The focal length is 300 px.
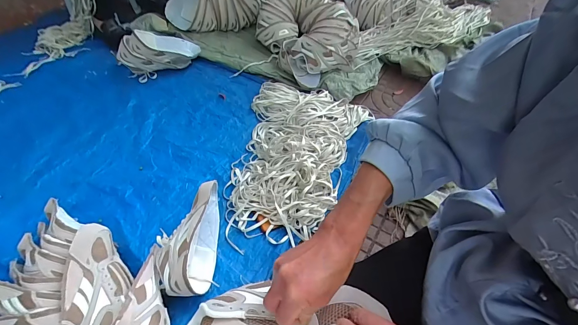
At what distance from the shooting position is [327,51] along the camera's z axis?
112.7 centimetres

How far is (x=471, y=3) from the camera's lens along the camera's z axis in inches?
61.38

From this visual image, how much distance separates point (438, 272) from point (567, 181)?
0.555 feet

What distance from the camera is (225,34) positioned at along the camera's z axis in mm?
1415

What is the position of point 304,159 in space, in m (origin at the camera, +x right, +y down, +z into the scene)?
(0.044, -0.009, 0.852)

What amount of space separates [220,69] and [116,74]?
0.40m

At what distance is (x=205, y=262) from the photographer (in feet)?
2.34

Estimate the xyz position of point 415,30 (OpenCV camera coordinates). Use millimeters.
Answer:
(582, -609, 1367)

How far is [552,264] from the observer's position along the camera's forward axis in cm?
23.6

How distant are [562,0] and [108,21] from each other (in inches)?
57.78

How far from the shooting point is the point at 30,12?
4.780 ft

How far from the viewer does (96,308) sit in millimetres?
536

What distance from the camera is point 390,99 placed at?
46.83 inches

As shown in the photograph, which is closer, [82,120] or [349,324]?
[349,324]

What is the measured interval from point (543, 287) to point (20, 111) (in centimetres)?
143.3

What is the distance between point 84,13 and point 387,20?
4.384ft

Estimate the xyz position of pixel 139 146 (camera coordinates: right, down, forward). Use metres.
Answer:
(-0.487, -0.053, 0.973)

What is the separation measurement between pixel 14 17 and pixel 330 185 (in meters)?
1.73

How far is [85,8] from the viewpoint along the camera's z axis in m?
1.24

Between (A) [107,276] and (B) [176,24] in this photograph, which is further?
(B) [176,24]

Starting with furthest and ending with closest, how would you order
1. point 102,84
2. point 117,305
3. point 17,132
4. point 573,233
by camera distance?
point 102,84 → point 17,132 → point 117,305 → point 573,233

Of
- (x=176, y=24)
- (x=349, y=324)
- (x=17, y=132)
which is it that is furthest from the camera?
(x=176, y=24)

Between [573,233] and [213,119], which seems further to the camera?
[213,119]
